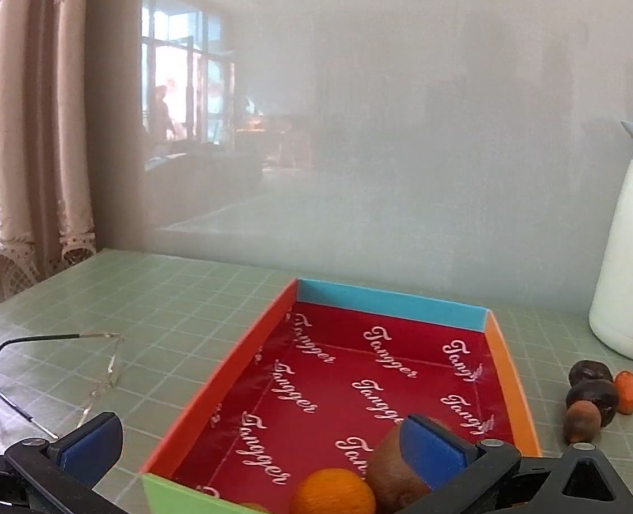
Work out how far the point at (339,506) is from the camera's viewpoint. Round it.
That's 15 centimetres.

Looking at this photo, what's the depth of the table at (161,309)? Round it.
Around 40 centimetres.

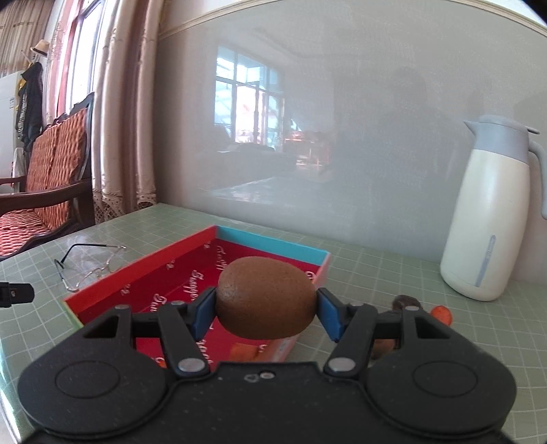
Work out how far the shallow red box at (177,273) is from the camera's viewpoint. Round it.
That's 29 centimetres.

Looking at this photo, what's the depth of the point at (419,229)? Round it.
Around 41 centimetres.

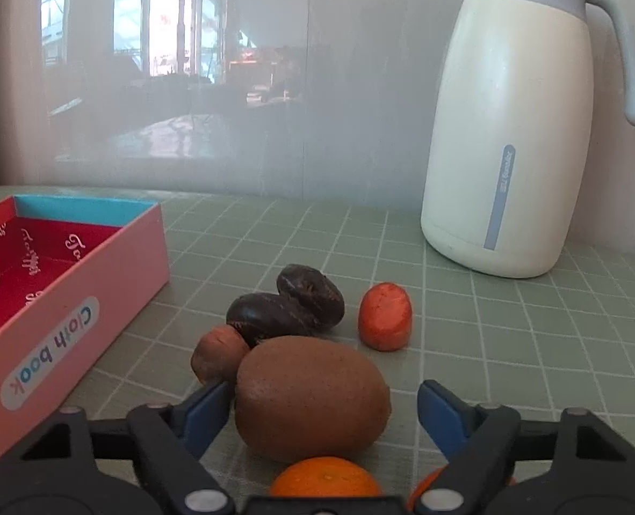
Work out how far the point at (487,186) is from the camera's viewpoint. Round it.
That's 26 centimetres.

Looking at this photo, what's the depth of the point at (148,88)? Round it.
Around 43 centimetres.

